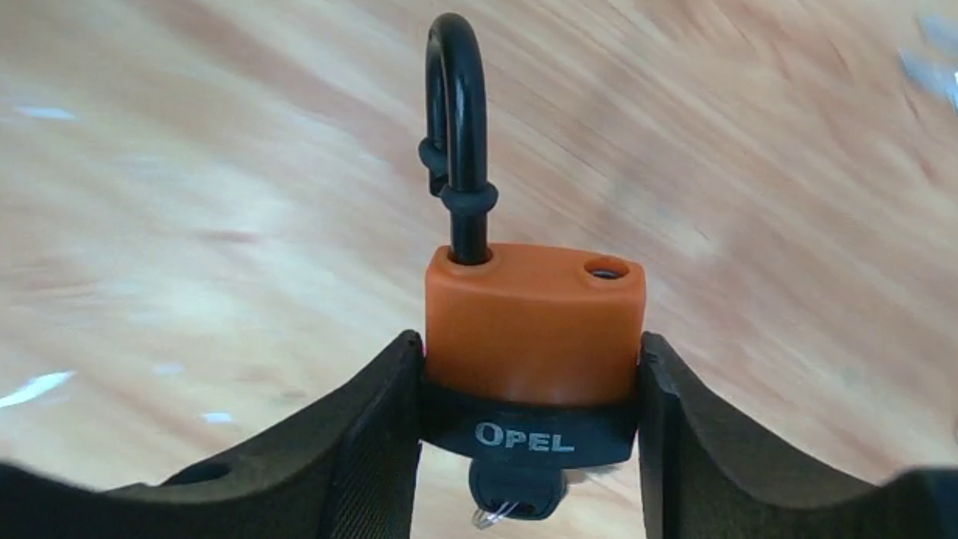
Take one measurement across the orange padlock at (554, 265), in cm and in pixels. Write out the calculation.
Physical size ≈ 4.0 cm
Opposite edges: (429, 266), (639, 265)
Apparent size = sqrt((639 - 429)^2 + (266 - 265)^2) = 210 px
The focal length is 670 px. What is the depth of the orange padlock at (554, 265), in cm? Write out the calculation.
Distance = focal length * physical size / apparent size = 670 * 4.0 / 210 = 12.8 cm
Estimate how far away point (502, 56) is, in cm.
24.4
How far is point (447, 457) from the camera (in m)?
0.27
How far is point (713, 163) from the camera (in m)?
0.26
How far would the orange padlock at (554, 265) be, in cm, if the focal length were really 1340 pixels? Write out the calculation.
Distance = focal length * physical size / apparent size = 1340 * 4.0 / 210 = 25.5 cm
